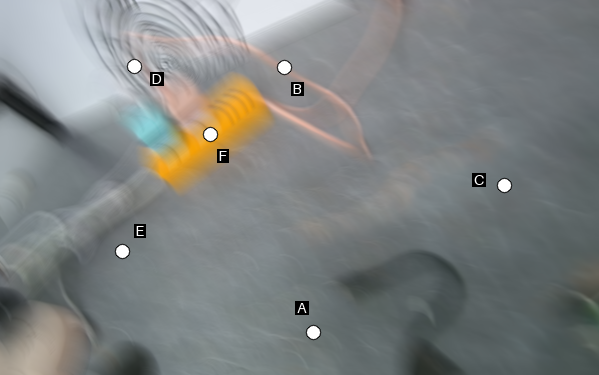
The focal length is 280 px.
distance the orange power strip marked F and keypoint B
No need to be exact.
Best guess: 5 in.
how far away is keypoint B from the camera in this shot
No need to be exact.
I'd say 15 in.
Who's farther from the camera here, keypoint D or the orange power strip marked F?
Keypoint D lies farther out.
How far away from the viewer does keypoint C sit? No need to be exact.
Keypoint C sits about 8 in away.
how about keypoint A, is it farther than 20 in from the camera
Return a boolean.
False
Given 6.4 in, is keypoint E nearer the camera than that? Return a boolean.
False
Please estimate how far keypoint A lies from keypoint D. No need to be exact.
Best guess: 24 in.
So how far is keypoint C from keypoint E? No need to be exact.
I get 15 in.
